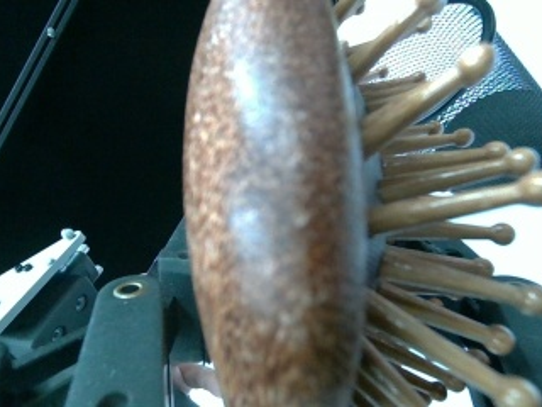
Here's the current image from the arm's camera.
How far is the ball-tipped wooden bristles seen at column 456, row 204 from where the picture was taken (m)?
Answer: around 0.062 m
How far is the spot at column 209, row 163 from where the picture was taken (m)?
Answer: around 0.055 m
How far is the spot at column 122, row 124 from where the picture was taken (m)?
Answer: around 1.144 m
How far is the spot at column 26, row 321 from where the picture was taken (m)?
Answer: around 0.182 m
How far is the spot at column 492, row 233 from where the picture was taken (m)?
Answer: around 0.078 m
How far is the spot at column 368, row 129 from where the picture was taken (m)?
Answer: around 0.067 m
